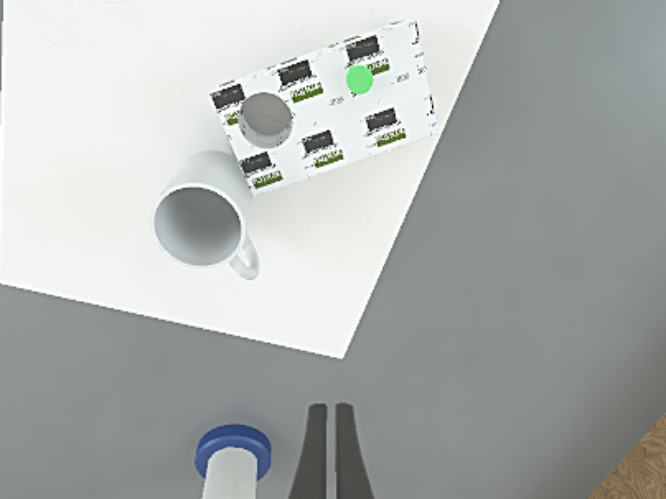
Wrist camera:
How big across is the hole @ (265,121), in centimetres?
4

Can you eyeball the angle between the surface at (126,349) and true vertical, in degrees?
90

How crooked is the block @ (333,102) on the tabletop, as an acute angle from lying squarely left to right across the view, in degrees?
18

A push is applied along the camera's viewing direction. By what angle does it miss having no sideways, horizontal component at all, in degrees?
26

